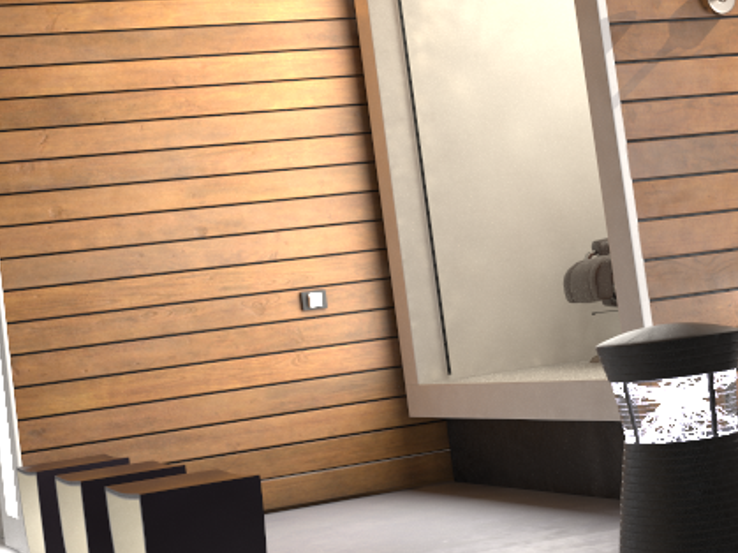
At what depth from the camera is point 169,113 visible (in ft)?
22.2

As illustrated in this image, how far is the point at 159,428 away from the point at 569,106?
7.98 ft

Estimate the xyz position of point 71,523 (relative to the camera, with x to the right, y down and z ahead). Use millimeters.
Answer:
(-1000, 829, 5248)

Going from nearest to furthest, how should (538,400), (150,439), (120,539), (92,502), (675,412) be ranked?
(675,412), (120,539), (92,502), (538,400), (150,439)

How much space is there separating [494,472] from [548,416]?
3.16ft

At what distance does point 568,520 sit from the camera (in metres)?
5.48

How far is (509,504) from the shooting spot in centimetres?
611

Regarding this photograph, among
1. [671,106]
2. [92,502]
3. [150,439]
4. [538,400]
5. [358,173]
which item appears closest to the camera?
[92,502]

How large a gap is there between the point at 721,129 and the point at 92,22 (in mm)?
2784

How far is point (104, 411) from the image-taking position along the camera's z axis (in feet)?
21.5

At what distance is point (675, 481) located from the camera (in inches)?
111

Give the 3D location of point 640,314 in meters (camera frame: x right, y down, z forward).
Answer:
(0.90, 0.12, 5.21)

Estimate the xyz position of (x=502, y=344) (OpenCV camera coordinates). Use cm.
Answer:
(60, 30, 709)

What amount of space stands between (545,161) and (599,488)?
1853 mm

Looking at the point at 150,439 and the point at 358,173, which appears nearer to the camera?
the point at 150,439

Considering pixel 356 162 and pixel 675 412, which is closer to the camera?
pixel 675 412

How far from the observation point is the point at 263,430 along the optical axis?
22.4 feet

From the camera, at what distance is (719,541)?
2.80 metres

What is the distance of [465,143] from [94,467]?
2.41 meters

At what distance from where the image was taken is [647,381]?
9.35 feet

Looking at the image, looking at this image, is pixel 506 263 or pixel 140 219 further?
pixel 506 263

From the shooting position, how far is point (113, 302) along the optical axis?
260 inches

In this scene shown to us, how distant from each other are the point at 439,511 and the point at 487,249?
1422 millimetres
